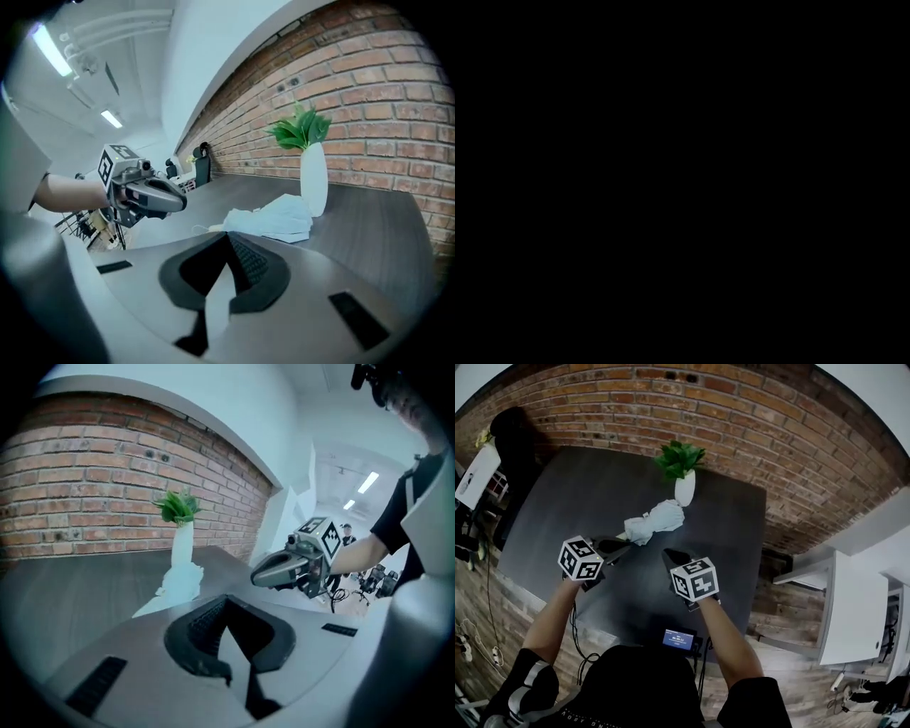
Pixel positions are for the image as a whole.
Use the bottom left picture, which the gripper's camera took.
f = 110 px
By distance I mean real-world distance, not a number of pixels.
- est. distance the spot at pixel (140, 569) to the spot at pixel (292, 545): 49.1 cm
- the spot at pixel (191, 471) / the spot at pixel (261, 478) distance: 67.8 cm
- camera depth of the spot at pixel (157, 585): 29.6 cm
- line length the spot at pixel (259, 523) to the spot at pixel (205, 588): 97.7 cm
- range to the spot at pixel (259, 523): 114.4 cm
